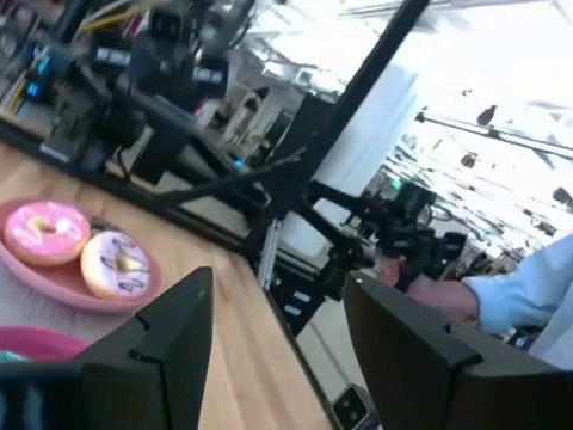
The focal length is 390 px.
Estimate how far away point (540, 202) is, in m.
3.16
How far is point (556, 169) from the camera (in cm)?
311.1
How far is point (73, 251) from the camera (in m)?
0.38
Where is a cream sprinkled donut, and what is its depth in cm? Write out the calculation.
Pixel: (115, 260)
Opposite edges: (81, 265), (148, 265)
Span in the image = 148 - 81 = 67 px
Real span ~ 7.1 cm
Distance from the camera = focal length * real span / span in the image = 390 * 7.1 / 67 = 41.3 cm
